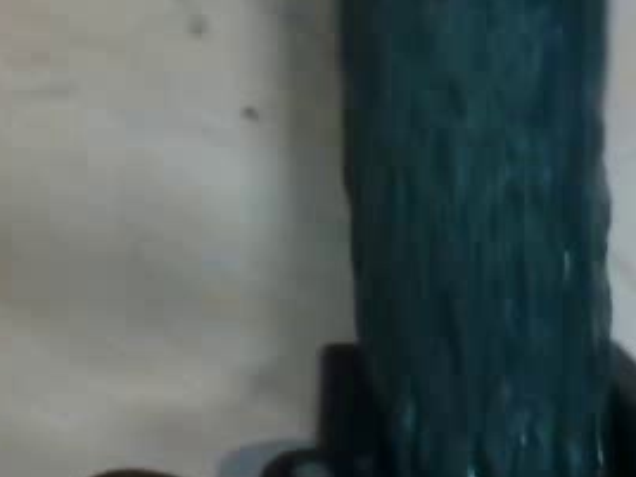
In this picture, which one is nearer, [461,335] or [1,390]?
[461,335]

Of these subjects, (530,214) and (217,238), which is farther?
(217,238)

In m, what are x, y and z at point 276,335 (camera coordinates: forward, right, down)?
(0.212, -0.006, 0.014)

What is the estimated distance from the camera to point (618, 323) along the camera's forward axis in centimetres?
21.5

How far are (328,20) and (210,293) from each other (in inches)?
1.83

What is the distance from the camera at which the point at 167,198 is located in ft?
0.710

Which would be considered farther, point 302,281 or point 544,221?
point 302,281

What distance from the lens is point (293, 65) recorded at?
221mm

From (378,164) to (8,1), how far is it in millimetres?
78

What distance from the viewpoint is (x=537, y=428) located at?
168 mm

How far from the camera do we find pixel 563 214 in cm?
17.2

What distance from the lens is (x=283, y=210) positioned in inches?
8.52

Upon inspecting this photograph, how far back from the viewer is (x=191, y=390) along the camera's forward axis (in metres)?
0.210

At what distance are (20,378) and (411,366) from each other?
6.8 cm

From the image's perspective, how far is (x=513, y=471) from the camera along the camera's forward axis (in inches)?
6.59

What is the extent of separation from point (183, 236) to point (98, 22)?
0.037 meters

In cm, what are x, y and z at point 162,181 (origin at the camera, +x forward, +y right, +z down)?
(21.7, -2.4, -0.9)

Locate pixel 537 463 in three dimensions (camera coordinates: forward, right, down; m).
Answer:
(0.168, 0.025, 0.026)

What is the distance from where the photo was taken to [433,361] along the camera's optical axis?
6.69 inches

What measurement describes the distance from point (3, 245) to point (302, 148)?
4.8 cm
